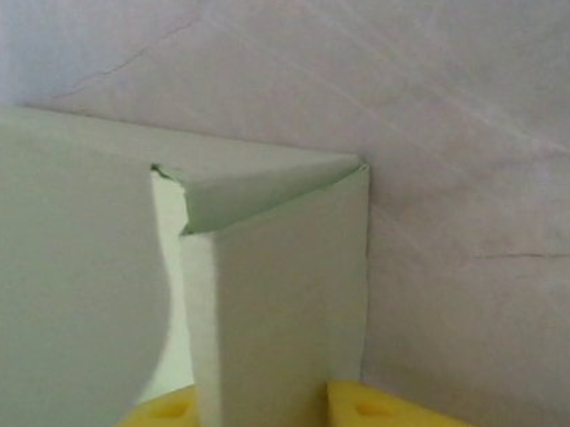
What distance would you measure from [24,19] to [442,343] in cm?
15.5

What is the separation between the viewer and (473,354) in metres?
0.087

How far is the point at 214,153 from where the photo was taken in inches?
3.90

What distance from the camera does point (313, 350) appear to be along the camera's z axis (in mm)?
86

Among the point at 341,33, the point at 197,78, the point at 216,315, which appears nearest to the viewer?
the point at 216,315

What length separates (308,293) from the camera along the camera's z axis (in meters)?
0.081

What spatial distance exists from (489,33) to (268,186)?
0.037 meters

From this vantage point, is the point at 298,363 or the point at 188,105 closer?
the point at 298,363

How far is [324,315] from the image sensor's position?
0.087 m

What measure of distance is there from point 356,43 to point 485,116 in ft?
0.080

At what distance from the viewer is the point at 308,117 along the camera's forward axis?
9.8cm

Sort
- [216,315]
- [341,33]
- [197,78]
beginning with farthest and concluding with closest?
[197,78] > [341,33] > [216,315]

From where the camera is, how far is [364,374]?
103mm

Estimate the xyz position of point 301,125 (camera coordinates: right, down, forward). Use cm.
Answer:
(0.3, -1.6, 10.0)

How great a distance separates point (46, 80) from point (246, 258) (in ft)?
0.418

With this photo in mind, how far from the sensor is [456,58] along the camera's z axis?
7.8 cm

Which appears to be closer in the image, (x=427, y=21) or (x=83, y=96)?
(x=427, y=21)

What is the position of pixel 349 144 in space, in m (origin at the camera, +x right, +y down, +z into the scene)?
(0.011, -0.012, 0.094)

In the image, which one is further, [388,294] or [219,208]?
[388,294]

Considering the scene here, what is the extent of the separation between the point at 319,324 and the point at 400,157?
0.030 metres

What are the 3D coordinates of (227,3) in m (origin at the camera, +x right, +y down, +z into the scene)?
(-0.011, -0.041, 0.105)

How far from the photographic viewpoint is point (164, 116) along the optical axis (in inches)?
5.01
